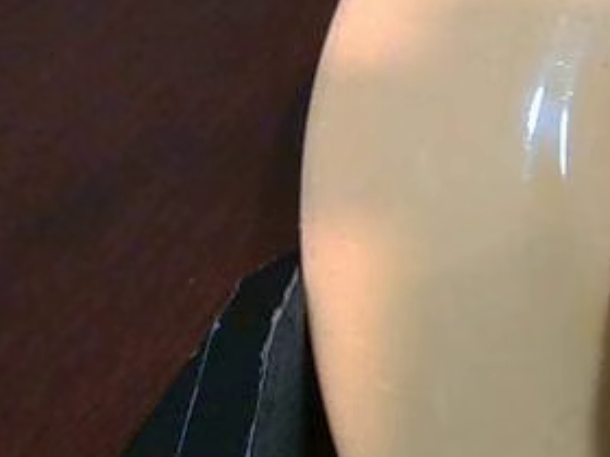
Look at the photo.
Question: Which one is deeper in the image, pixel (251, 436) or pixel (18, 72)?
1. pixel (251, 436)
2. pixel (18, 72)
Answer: 2

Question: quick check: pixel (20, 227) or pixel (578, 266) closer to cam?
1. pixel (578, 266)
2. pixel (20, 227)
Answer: 1

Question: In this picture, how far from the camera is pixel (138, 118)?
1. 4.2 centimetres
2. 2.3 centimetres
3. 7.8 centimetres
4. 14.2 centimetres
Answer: 4

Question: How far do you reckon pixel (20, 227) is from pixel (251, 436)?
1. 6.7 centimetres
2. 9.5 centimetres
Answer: 1

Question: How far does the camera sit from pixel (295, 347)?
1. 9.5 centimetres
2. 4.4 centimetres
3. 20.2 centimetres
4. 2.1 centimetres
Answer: 1

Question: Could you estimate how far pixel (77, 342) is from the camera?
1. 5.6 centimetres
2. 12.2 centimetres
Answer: 2

